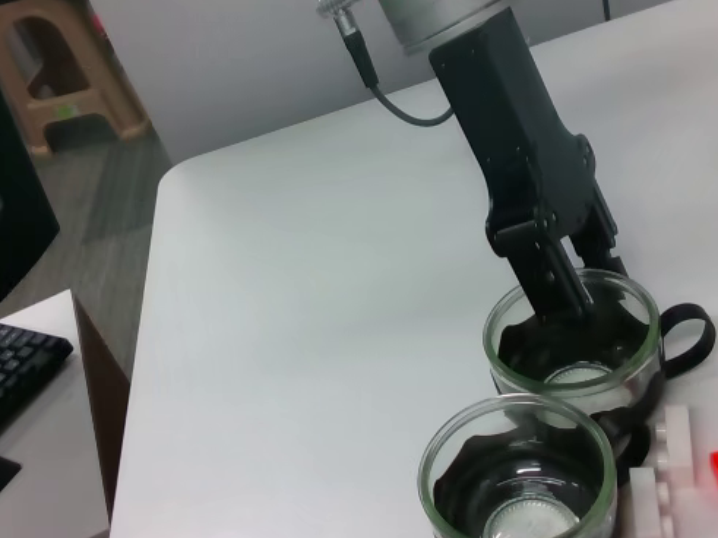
Quick check: how far is the spot at (569, 48) from the spot at (594, 516) in centimeters? Leave out the unit. 42.5
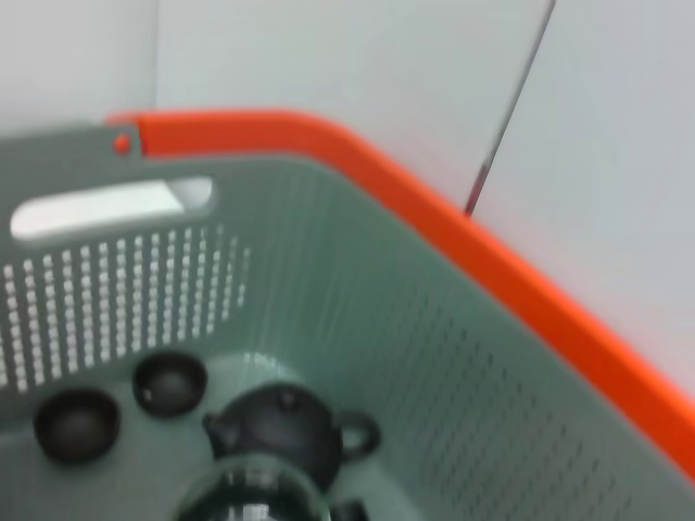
Quick check: how far is the spot at (653, 37) from the spot at (68, 309) in centimeters? Leave out the unit. 33.0
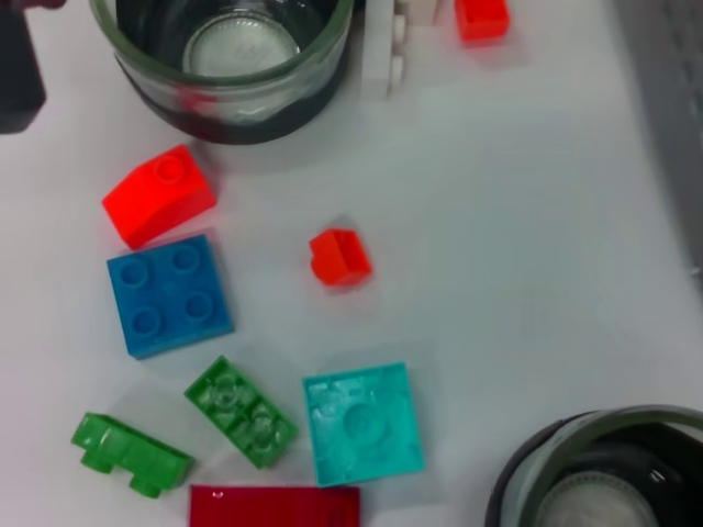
Quick check: how far is the spot at (203, 232) from the spot at (162, 194) in centimeters? Leave out the unit. 2.0
